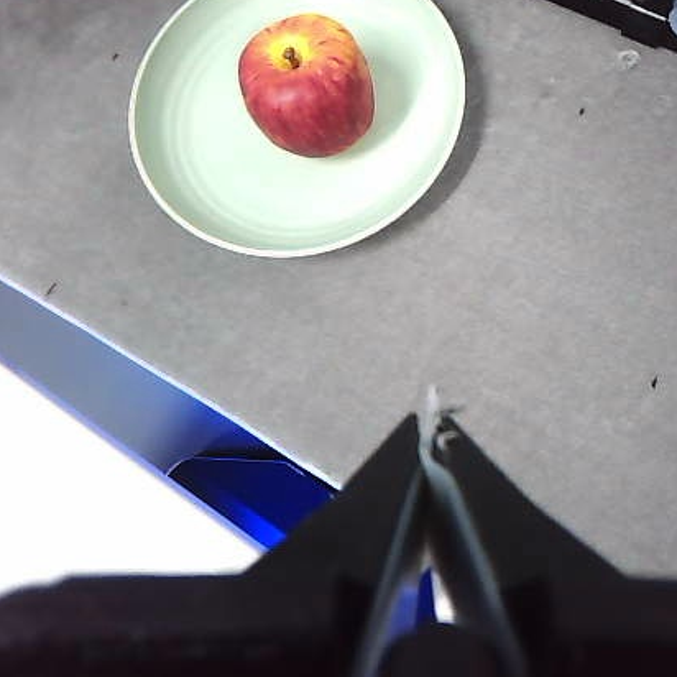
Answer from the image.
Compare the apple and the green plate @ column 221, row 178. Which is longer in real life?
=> green plate
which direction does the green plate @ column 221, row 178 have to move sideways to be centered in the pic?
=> right
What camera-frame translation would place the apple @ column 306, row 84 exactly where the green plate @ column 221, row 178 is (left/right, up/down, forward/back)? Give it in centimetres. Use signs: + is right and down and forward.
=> (-6, 4, 6)
